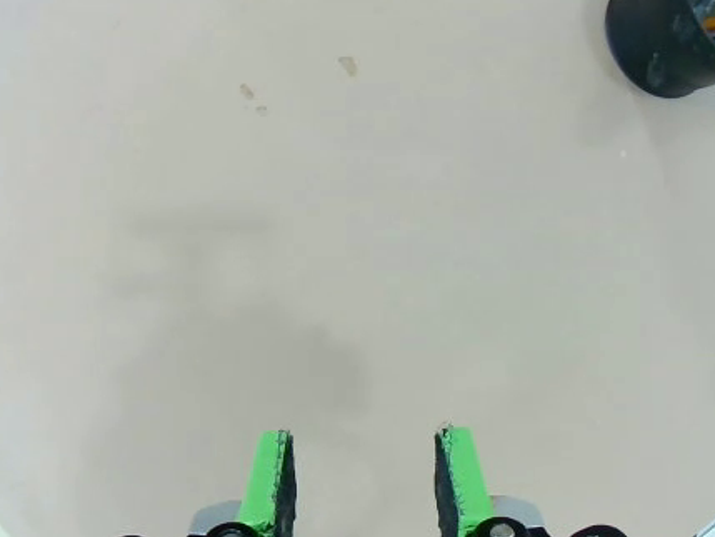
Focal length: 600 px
lens-to-pixel <540, 24> distance (m) ... 0.329
true distance the pen holder at <680, 19> to pixel <89, 239> (m) ... 0.344
lens-to-pen holder at <680, 19> distance (m) ... 0.253
d(pixel <617, 84>, pixel <362, 481>) (m) ... 0.289
sensor-to-pixel <617, 84> distance (m) ... 0.334
pixel <565, 225> camera range (m) ... 0.342
pixel <215, 185> distance from lens (m) ... 0.332
pixel <89, 239> camera depth (m) ... 0.332
